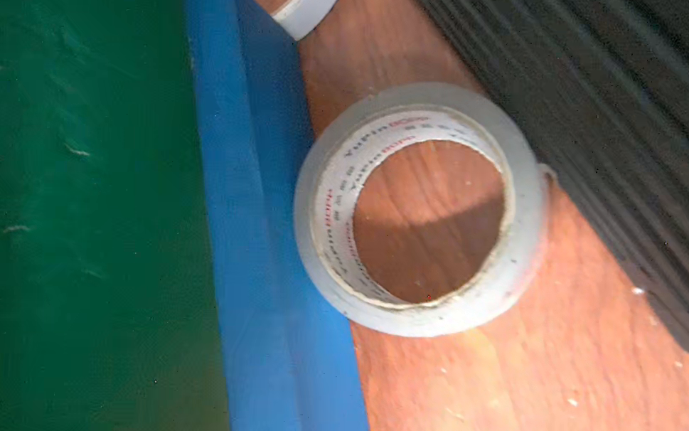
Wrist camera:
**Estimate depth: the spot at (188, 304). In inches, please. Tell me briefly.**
The spot at (188, 304) is at a depth of 5.2 in.

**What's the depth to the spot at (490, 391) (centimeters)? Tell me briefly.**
The depth of the spot at (490, 391) is 21.9 cm.

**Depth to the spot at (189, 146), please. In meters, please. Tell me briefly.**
From the lens, the spot at (189, 146) is about 0.155 m away.

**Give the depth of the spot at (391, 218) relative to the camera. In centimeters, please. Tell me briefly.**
The estimated depth of the spot at (391, 218) from the camera is 24.8 cm.

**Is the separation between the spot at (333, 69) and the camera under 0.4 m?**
Yes

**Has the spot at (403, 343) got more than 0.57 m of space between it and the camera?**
No

